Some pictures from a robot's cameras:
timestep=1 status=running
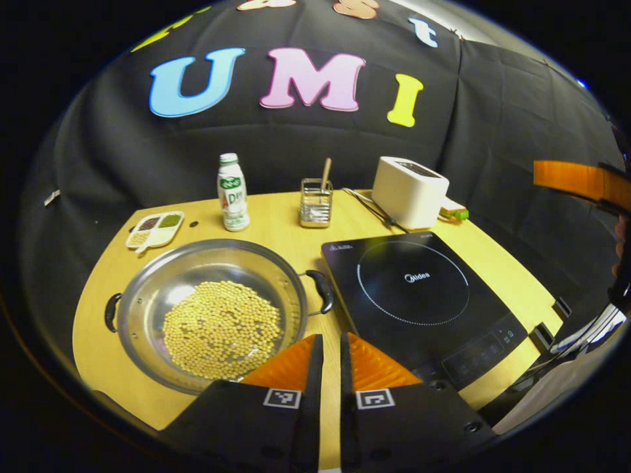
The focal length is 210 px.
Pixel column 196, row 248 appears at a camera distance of 0.33 m.
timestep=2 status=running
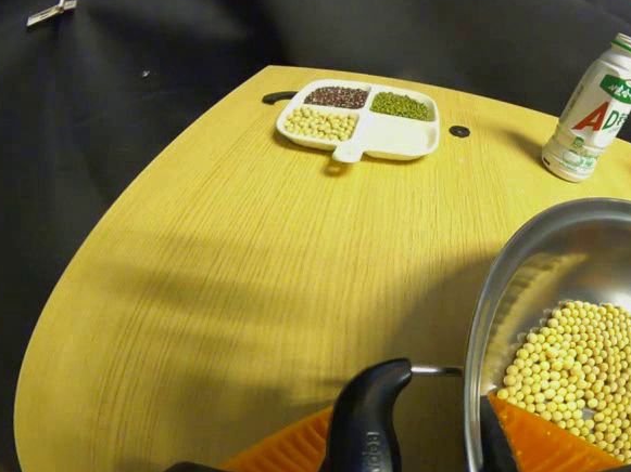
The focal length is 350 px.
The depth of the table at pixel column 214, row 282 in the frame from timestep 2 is 0.21 m.
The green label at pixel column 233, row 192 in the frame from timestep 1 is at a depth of 0.43 m.
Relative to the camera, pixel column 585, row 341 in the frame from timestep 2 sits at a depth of 0.16 m.
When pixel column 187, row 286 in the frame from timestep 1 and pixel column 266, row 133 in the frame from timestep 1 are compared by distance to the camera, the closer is pixel column 187, row 286 in the frame from timestep 1.
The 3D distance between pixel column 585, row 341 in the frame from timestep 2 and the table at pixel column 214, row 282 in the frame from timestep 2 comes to 0.24 m.
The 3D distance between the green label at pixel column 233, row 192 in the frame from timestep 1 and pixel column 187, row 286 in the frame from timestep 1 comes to 0.24 m.
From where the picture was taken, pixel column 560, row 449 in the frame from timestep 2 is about 0.07 m away.
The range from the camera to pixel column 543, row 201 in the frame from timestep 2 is 0.28 m.
